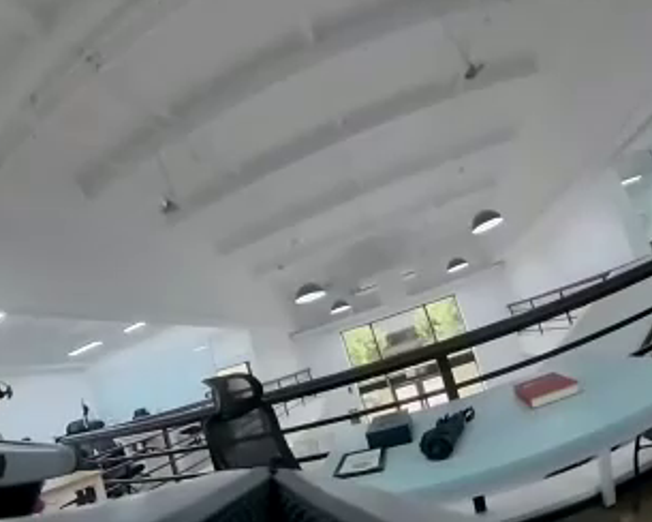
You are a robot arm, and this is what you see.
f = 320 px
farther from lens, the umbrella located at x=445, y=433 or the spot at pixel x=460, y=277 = the spot at pixel x=460, y=277
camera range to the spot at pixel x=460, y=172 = 5.75m
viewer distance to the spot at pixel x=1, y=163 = 1.99m
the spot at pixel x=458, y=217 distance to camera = 7.06m
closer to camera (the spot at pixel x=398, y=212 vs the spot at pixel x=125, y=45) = the spot at pixel x=125, y=45
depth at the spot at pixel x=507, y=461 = 0.62m
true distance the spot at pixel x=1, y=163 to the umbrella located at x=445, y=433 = 3.65m
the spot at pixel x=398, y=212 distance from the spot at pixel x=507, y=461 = 6.13m
